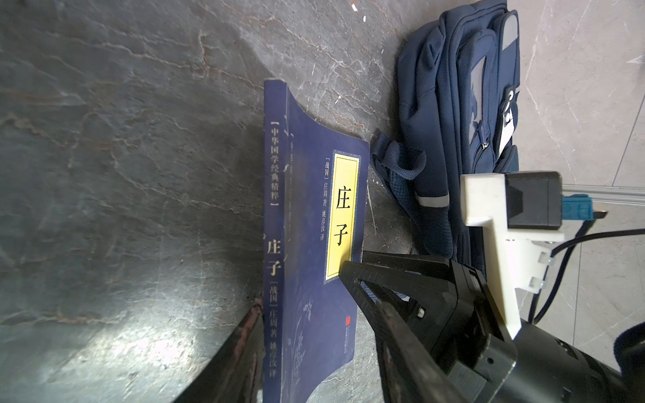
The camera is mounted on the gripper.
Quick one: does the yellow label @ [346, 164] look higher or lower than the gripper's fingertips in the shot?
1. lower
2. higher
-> 2. higher
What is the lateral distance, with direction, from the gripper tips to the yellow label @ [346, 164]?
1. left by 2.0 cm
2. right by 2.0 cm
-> 2. right by 2.0 cm
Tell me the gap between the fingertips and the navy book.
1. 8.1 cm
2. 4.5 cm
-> 1. 8.1 cm
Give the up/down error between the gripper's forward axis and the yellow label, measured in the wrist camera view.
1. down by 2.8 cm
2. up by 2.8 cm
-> 2. up by 2.8 cm
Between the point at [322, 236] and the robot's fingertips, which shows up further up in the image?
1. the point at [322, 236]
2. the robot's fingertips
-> 1. the point at [322, 236]
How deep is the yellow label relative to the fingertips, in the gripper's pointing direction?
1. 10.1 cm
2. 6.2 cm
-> 1. 10.1 cm
